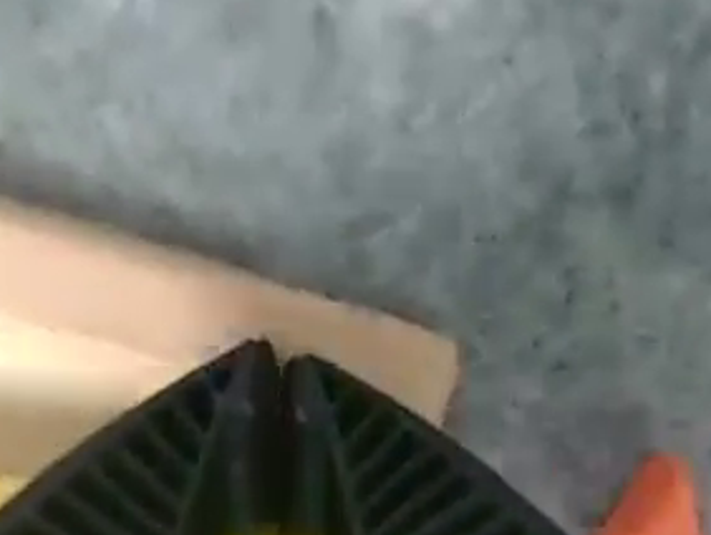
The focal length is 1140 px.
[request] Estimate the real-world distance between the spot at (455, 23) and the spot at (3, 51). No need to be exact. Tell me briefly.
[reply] ~0.05 meters
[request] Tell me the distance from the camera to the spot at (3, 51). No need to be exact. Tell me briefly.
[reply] 0.12 meters, roughly.
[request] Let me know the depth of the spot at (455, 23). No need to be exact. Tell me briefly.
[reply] Estimated at 0.12 meters.
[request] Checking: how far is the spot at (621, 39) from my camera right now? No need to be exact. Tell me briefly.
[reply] Roughly 0.13 meters.
